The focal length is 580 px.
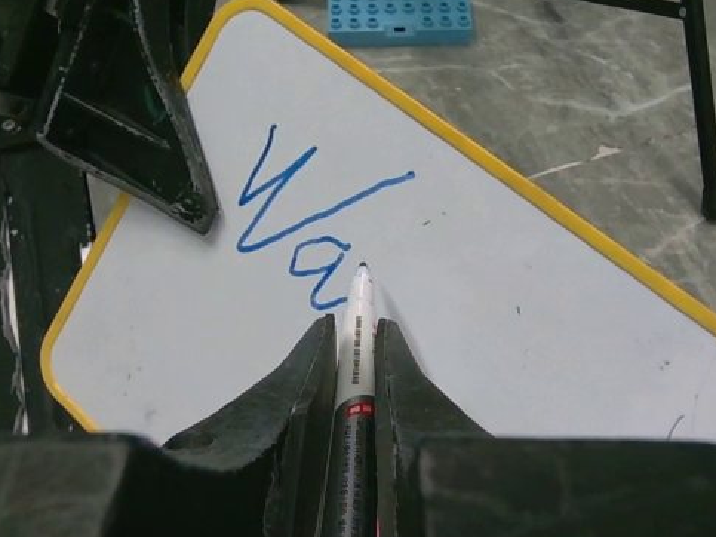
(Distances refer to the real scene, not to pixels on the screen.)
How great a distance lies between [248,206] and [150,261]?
55 mm

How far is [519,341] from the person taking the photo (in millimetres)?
207

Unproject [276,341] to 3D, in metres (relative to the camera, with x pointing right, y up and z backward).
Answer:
(-0.034, -0.030, -0.244)

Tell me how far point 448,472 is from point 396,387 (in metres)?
0.07

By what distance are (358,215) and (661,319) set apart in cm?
11.4

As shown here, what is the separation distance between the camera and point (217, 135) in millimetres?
241

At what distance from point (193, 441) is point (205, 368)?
0.19m

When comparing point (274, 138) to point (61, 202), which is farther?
point (61, 202)

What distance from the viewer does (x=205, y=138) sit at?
0.795 ft

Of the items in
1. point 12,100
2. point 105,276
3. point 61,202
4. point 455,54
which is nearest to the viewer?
point 12,100

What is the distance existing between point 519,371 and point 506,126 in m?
0.33

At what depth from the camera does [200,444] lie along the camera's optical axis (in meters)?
0.07

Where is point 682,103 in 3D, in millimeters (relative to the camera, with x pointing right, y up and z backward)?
(282, 143, -491)

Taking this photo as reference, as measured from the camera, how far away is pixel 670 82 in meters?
0.50

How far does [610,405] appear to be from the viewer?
0.20m

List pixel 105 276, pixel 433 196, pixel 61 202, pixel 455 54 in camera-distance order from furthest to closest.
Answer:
pixel 455 54 → pixel 61 202 → pixel 105 276 → pixel 433 196

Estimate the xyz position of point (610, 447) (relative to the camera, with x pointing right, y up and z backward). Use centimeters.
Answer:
(1.5, -1.0, -3.3)

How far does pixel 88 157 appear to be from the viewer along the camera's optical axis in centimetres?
24.8

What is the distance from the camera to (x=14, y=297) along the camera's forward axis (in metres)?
0.44

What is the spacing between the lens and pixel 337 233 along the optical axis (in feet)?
0.75

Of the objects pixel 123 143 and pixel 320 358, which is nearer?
pixel 320 358

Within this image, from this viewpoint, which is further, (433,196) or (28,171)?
(28,171)

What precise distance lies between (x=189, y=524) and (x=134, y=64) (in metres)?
0.23
